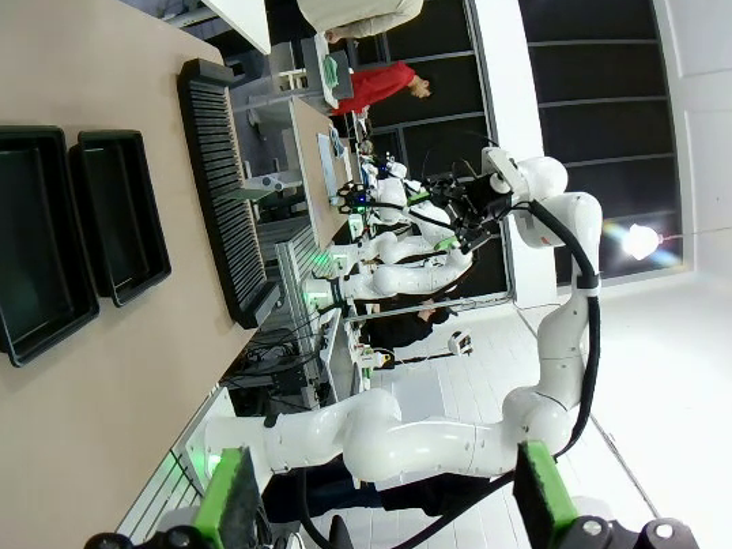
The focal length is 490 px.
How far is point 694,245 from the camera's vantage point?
527.7 centimetres

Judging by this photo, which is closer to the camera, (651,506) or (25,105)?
(25,105)

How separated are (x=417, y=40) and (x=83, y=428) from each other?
5792 millimetres

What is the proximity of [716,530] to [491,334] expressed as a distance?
3.326 m

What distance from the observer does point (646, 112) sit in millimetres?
5228

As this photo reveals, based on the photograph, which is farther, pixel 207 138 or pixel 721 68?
pixel 721 68

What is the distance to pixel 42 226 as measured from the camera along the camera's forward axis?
0.399 meters

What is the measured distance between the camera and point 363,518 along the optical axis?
315.0 centimetres

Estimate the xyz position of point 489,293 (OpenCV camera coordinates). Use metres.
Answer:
(1.515, 0.228, 5.922)

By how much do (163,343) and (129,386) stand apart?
0.343ft

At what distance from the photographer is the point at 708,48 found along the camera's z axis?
13.761ft

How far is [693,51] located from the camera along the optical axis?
14.648 feet

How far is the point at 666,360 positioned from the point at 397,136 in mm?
3846

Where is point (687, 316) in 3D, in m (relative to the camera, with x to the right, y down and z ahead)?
(3.502, 0.423, 4.545)

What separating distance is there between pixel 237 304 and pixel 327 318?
1.285 metres

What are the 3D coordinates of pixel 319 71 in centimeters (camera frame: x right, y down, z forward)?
(-28.8, -121.8, 277.7)

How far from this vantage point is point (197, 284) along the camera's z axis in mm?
746

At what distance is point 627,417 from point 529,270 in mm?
2543

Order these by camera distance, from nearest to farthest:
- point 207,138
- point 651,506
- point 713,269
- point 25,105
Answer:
point 25,105
point 207,138
point 651,506
point 713,269

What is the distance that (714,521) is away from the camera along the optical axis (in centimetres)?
227.8

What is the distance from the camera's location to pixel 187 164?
0.761 meters

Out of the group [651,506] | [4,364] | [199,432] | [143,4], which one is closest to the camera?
[4,364]

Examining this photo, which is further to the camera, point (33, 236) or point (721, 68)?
point (721, 68)
